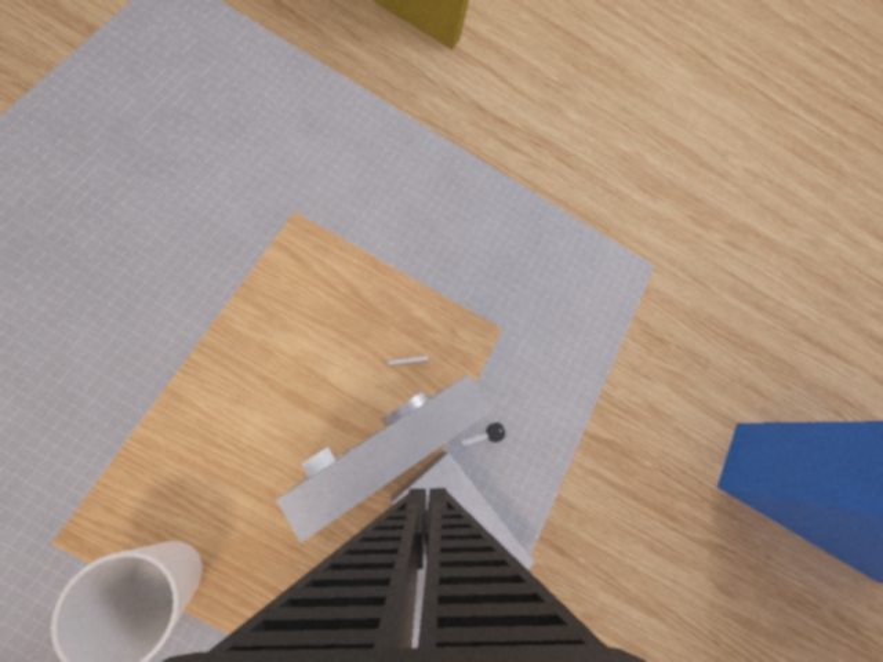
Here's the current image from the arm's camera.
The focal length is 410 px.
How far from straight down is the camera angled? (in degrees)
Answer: ~16°
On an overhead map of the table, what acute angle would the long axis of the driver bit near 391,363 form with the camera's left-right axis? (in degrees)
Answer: ~9°
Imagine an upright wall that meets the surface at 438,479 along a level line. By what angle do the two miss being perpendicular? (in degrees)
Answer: ~0°
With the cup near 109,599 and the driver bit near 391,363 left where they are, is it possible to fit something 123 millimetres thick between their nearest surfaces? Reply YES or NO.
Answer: YES
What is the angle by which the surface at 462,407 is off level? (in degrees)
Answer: ~0°
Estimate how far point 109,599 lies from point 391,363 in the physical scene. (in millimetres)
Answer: ~306 millimetres
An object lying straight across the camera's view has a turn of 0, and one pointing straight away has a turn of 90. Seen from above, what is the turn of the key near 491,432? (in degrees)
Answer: ~16°
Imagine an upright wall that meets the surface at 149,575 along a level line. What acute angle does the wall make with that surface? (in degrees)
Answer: ~90°
